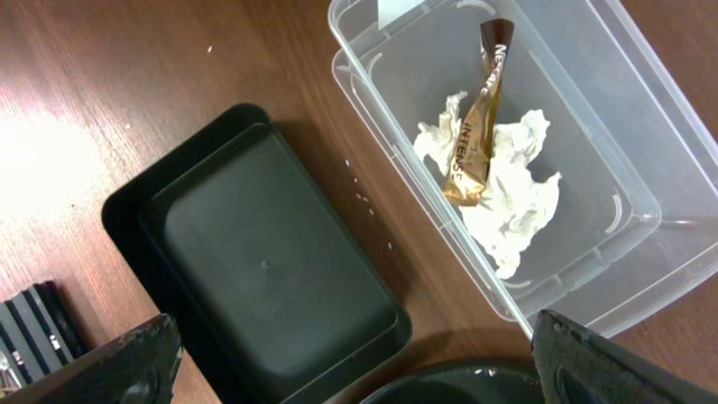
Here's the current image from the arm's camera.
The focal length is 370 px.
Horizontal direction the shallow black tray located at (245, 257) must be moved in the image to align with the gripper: right.
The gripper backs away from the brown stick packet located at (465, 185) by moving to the left.
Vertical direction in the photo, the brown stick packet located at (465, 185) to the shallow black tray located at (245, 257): down.
